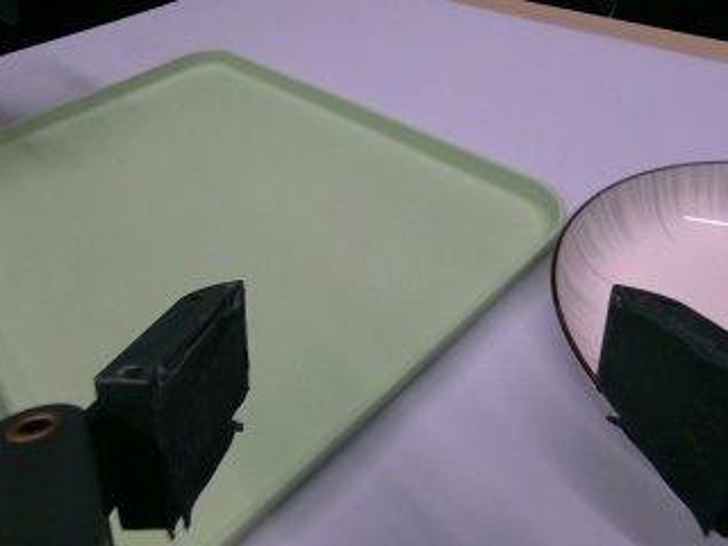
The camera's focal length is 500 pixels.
[request] Tell me how far into the scene the spot at pixel (351, 274) sits, measured from the camera. Use cm. Return JSON.
[reply] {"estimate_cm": 24.9}
[request] Tell me how far into the scene the spot at pixel (560, 458) sits, measured from the camera. Use cm. Return JSON.
[reply] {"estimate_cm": 17.4}
[request] Tell me how far into the scene the spot at pixel (610, 440) sits, measured from the camera. Use cm. Return JSON.
[reply] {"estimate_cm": 17.6}
[request] Tell me how far into the scene the spot at pixel (604, 303) sits, measured from the camera. Use cm. Return JSON.
[reply] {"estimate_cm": 21.3}
[request] Tell me how far into the scene the spot at pixel (410, 387) sits, measured from the camera. Use cm. Return JSON.
[reply] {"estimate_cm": 20.3}
[request] Tell me how far into the scene the spot at pixel (71, 365) sits, measured from the camera. Use cm. Return JSON.
[reply] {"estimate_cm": 23.3}
[request] From the camera, how far is the spot at pixel (212, 208) in cm? Return JSON.
[reply] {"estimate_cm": 30.2}
